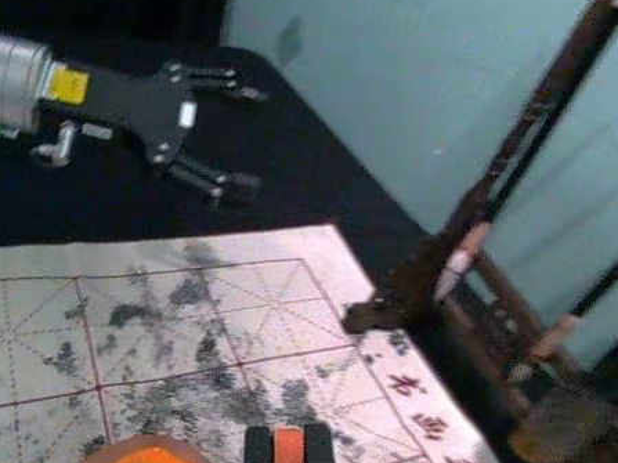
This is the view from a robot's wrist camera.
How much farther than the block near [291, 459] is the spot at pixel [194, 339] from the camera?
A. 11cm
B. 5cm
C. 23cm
C
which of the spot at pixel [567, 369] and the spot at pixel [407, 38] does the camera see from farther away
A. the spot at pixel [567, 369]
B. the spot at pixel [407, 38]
B
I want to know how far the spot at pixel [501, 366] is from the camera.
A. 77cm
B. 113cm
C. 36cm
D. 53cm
C
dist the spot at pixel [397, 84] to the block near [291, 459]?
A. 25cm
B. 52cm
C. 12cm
B
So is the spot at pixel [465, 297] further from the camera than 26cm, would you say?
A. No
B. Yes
B
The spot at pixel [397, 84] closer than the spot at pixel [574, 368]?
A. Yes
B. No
B
